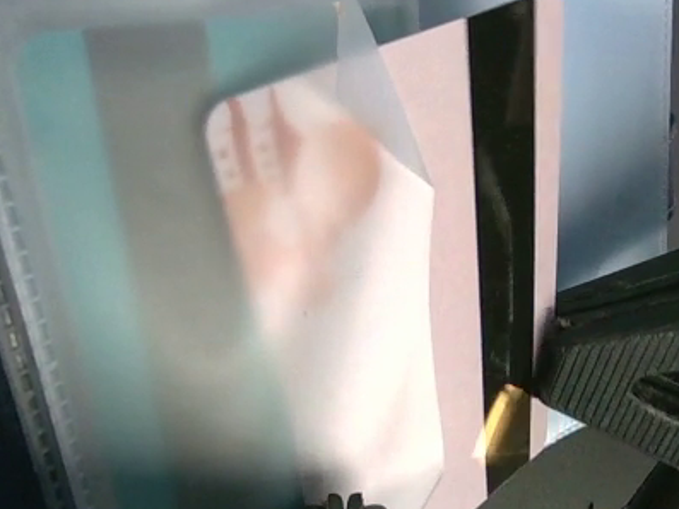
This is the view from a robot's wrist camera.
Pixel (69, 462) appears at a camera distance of 6.6 centimeters.
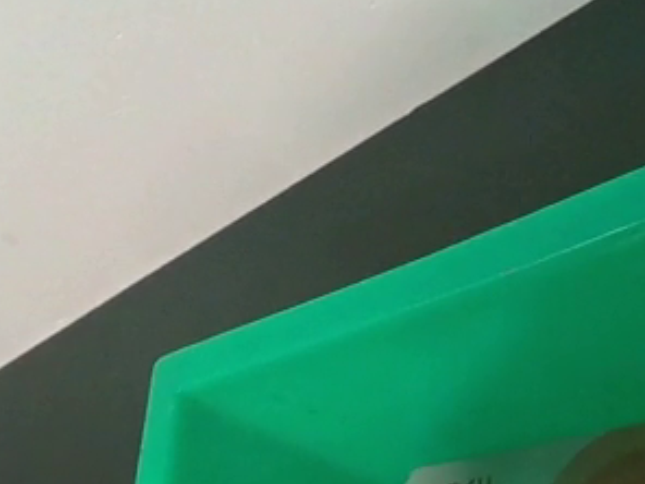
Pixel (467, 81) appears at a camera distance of 28.6 centimeters.
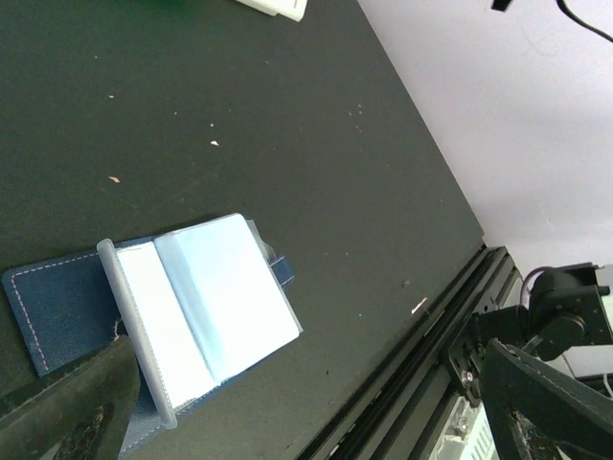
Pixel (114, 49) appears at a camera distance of 27.3 centimeters.
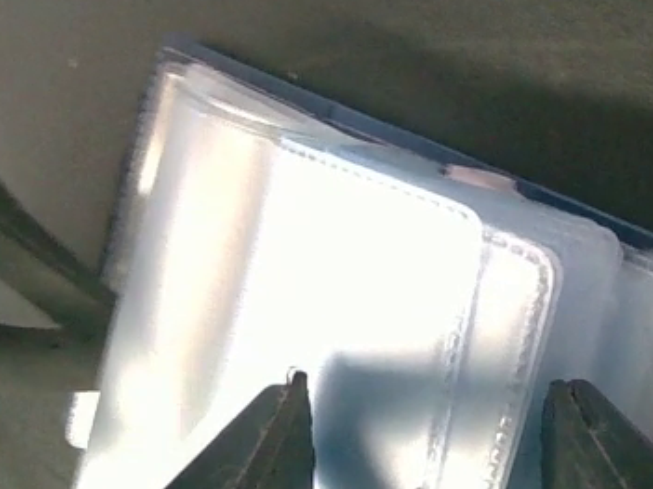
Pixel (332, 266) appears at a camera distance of 10.3 centimeters.
